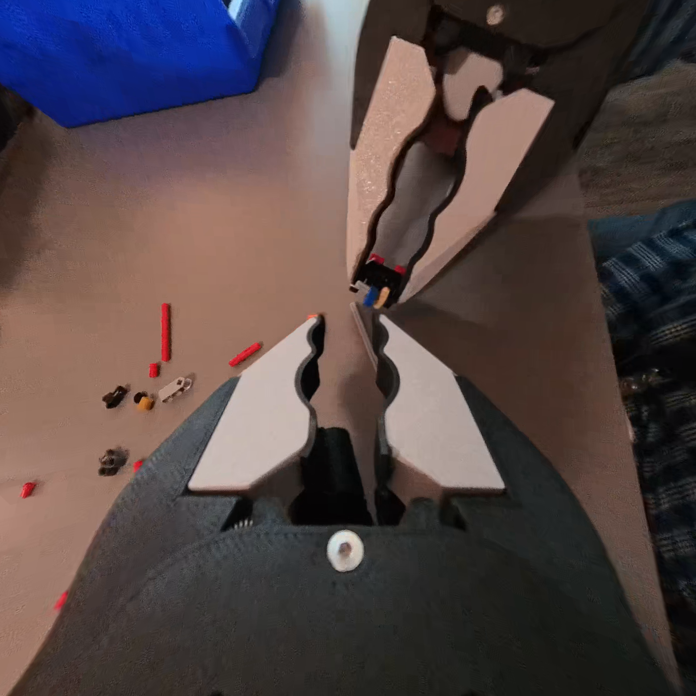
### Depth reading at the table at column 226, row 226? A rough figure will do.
0.24 m.

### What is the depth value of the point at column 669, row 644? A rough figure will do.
0.11 m.

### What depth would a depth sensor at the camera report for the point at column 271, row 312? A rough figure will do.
0.21 m.

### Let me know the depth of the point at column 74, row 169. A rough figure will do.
0.32 m.

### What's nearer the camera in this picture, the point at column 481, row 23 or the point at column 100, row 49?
The point at column 481, row 23.

